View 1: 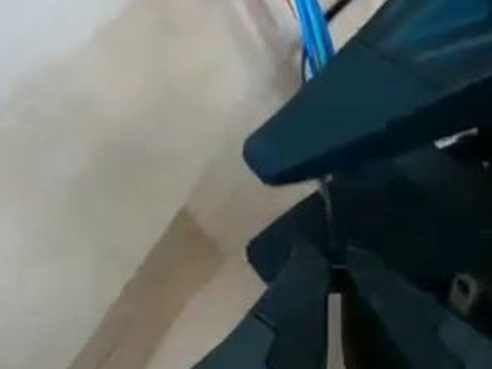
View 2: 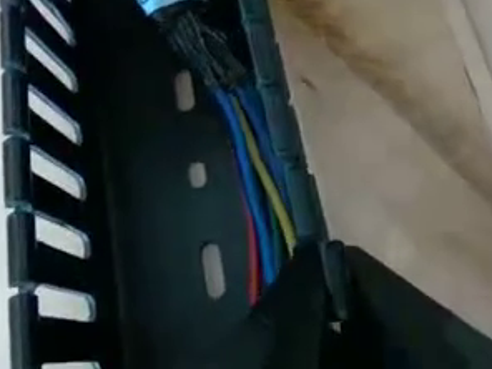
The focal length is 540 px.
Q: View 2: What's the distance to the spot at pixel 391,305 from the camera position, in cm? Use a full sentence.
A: Looking through the camera, the spot at pixel 391,305 is about 7.6 cm away.
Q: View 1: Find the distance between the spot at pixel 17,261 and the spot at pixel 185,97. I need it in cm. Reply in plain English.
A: Straight-line distance, the spot at pixel 17,261 to the spot at pixel 185,97: 7.8 cm.
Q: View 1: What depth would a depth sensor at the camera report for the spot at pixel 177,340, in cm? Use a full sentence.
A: The spot at pixel 177,340 is at a depth of 16.0 cm.
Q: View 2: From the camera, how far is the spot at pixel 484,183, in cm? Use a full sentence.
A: The spot at pixel 484,183 lies at roughly 13.2 cm from the camera.
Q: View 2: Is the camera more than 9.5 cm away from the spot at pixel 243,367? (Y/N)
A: N
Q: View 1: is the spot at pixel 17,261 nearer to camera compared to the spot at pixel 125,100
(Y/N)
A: Y
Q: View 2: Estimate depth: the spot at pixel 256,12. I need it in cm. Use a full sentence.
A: Seen from the camera, the spot at pixel 256,12 lies at a depth of 11.7 cm.
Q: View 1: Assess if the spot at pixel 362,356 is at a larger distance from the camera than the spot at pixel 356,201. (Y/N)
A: N
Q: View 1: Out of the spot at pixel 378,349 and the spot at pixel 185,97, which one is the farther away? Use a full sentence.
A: For the spot at pixel 378,349 versus the spot at pixel 185,97, the deeper object is the spot at pixel 185,97.
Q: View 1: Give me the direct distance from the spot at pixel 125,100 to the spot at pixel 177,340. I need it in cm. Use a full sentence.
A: The segment joining the spot at pixel 125,100 and the spot at pixel 177,340 has a length of 7.3 cm.
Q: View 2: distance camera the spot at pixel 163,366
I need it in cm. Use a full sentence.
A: The spot at pixel 163,366 lies at roughly 13.0 cm from the camera.
